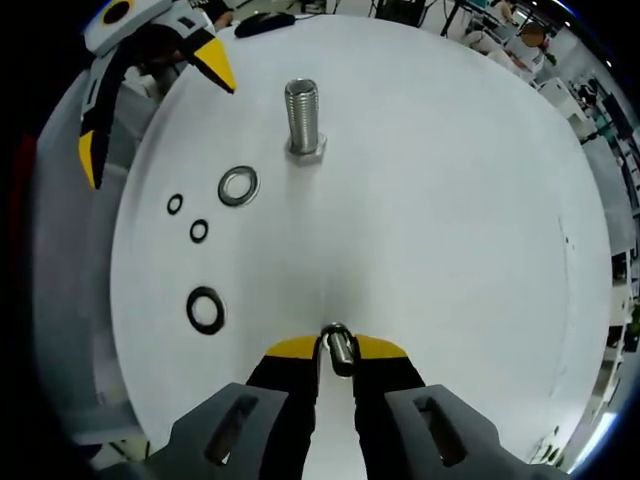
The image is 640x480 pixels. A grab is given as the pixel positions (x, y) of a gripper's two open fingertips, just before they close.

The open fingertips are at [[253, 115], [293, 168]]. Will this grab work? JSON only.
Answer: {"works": false, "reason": "slips"}

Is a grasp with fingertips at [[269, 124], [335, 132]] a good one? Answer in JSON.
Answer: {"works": true}

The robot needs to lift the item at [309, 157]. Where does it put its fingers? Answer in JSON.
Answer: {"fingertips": [[271, 127], [335, 121]]}

